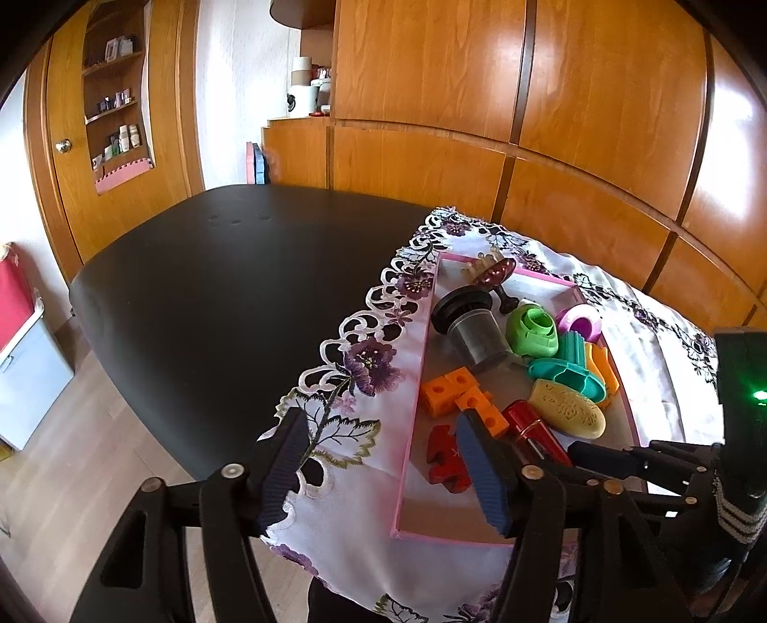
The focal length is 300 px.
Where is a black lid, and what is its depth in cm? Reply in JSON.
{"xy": [464, 299], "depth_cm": 23.6}
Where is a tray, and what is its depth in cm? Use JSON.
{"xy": [432, 513], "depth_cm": 15.8}
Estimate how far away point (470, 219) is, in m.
0.500
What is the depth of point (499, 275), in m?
0.277
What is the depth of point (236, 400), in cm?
21.7
